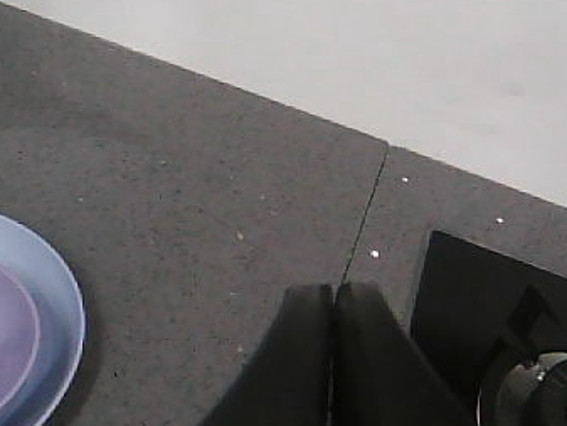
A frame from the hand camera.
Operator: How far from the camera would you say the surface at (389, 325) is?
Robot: That's 101 mm.
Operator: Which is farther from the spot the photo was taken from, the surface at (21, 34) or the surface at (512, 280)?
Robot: That's the surface at (21, 34).
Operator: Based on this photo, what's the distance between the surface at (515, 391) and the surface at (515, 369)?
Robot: Looks like 20 mm.
